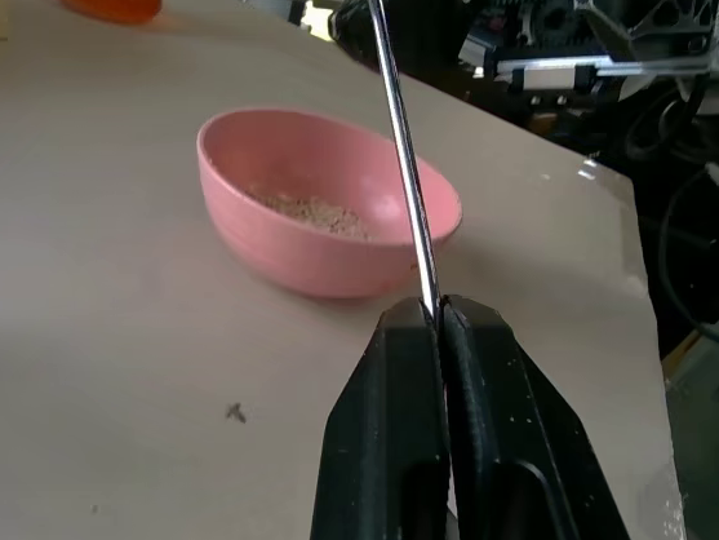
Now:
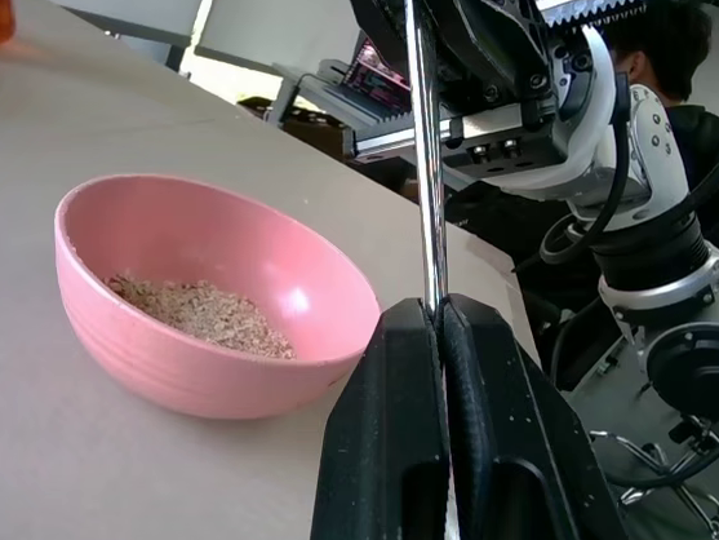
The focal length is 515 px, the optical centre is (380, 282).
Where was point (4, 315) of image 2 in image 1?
[168, 221]
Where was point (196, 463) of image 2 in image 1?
[307, 326]
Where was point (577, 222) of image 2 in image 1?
[663, 121]
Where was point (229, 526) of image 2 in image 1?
[331, 370]
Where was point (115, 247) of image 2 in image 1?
[244, 169]
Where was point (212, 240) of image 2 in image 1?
[320, 162]
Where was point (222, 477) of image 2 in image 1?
[327, 338]
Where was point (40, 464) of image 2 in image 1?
[198, 317]
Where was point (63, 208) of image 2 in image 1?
[203, 134]
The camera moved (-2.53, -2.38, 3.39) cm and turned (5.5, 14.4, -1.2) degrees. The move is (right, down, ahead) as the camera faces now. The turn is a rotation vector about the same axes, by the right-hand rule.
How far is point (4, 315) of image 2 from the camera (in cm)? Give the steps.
Same point in image 1: (168, 221)
Lens distortion: small
Without the rotation = (168, 221) rotated by (-5.5, -14.4, 1.2) degrees = (-1, 259)
Disparity in y = 259 − 315 = -56 px
Pixels from centre = 259 − 282 = -23 px
Depth = (focal length × move down − pixels from centre × move ahead) / disparity = (515 × (-2.38) − (-23) × 3.39) / (-56) = (-1225.7 − (-77.97)) / (-56) = -1147.73 / (-56) = 20.5 cm
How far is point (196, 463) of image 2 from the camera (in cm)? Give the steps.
Same point in image 1: (307, 326)
Lens distortion: small
Without the rotation = (307, 326) rotated by (-5.5, -14.4, 1.2) degrees = (163, 379)
Disparity in y = 379 − 463 = -84 px
Pixels from centre = 379 − 282 = 97 px
Depth = (focal length × move down − pixels from centre × move ahead) / disparity = (515 × (-2.38) − 97 × 3.39) / (-84) = (-1225.7 − 328.83) / (-84) = -1554.53 / (-84) = 18.5 cm
